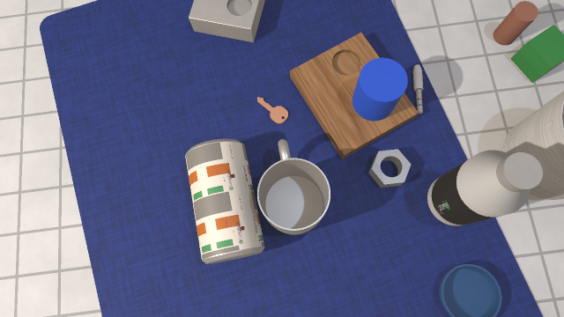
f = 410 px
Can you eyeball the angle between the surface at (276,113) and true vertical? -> ~89°
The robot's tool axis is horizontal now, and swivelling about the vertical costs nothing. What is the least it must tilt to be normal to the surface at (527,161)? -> ~90°
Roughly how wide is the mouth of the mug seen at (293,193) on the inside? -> ~6.8 centimeters
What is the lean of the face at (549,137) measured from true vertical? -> ~2°
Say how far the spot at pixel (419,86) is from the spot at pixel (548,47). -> ~14.8 centimeters
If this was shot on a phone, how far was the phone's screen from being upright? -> ~75°
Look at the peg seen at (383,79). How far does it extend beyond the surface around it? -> ~5.8 centimeters
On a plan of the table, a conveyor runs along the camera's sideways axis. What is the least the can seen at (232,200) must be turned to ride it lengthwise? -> ~78°
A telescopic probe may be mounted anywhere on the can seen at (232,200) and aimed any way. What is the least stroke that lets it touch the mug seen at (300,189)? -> ~0.5 centimeters
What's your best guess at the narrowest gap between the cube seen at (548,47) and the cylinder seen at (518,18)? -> ~1.5 centimeters
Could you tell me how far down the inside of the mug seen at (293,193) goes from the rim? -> ~7.1 centimeters
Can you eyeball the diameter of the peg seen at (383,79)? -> ~5.0 centimeters
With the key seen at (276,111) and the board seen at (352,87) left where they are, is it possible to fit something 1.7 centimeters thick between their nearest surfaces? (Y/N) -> Y
